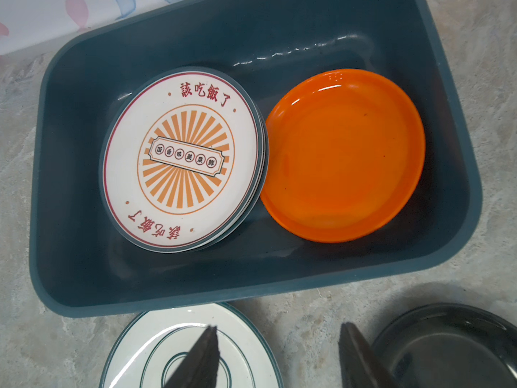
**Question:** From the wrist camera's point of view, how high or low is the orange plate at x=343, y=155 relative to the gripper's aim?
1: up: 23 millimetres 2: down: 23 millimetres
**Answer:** 1

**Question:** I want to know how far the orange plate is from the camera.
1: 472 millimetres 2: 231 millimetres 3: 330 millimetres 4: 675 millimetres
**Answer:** 2

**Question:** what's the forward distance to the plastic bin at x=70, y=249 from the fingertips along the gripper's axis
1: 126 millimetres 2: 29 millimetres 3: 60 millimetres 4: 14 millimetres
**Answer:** 1

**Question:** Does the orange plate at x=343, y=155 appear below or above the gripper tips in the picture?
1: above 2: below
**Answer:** 1

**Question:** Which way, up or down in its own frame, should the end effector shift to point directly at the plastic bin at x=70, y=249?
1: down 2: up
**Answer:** 1

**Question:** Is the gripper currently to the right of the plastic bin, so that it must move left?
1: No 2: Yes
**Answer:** 2

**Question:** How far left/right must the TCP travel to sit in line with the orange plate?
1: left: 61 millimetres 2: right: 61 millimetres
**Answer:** 2

